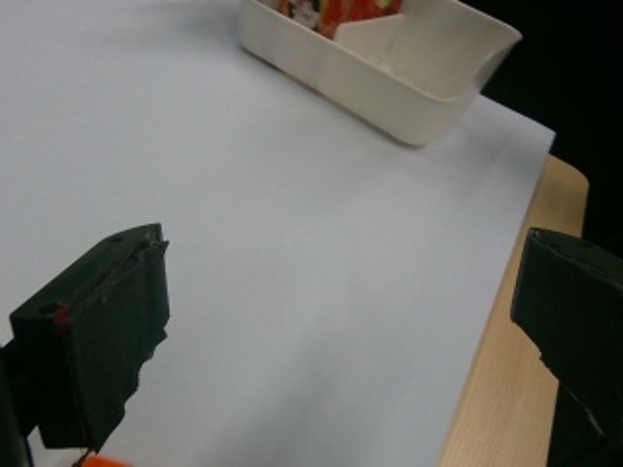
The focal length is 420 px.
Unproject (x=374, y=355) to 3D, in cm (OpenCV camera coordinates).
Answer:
(3.2, 6.1, 21.2)

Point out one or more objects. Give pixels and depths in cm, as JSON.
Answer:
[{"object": "tray", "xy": [396, 82], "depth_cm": 33.2}]

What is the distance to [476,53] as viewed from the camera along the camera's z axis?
0.408 meters

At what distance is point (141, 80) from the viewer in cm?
32.6

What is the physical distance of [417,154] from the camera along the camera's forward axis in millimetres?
366

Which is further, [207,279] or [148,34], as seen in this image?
[148,34]

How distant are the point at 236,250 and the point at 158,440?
0.105 meters

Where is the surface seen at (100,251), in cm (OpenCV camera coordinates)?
(-4.1, 0.4, 8.1)

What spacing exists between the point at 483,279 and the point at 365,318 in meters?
0.099

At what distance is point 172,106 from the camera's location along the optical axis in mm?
313

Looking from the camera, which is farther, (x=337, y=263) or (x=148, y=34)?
(x=148, y=34)

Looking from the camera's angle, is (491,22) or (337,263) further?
(491,22)

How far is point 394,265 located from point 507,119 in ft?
1.031

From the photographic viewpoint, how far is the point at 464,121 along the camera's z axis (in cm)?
44.5

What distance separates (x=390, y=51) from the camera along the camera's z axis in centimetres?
45.5

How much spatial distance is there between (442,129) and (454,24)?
0.126 m

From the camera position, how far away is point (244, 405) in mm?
175

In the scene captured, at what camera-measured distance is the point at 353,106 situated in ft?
1.209
